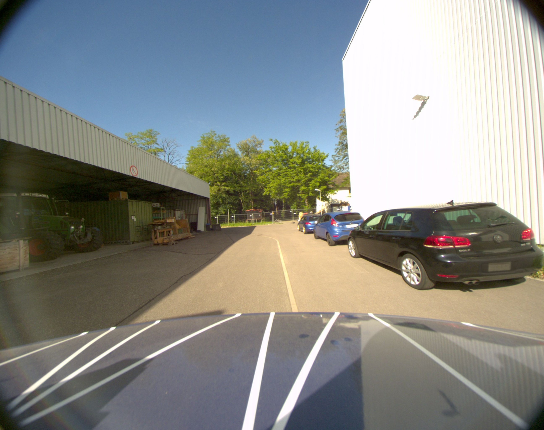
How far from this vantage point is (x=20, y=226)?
7828mm

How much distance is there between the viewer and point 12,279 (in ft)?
18.8

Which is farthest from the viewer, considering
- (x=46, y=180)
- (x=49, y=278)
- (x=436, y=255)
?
(x=46, y=180)

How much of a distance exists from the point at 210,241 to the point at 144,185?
11346 mm

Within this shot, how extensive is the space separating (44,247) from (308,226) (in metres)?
12.7

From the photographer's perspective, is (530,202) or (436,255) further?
(530,202)

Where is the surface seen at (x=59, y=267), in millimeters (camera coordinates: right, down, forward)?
(-7975, 1861, 7127)

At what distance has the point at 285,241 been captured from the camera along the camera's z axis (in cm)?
1149

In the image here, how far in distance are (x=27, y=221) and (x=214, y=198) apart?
82.2 feet

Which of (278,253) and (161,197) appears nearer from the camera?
(278,253)

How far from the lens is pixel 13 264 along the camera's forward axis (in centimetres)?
592

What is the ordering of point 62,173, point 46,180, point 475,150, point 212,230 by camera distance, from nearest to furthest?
point 475,150
point 62,173
point 46,180
point 212,230

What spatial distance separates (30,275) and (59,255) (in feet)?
6.30

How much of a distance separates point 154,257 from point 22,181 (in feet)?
43.0

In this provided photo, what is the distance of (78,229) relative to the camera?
345 inches

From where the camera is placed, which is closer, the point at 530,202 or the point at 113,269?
the point at 530,202

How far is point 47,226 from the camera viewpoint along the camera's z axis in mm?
8343

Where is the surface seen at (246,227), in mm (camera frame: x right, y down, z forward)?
(-3600, 1449, 26116)

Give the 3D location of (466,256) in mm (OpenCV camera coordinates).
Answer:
(2828, 570, 2798)

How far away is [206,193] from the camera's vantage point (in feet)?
70.9

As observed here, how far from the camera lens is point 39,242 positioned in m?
7.49

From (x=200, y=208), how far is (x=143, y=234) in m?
9.52

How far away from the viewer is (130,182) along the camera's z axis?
1661cm
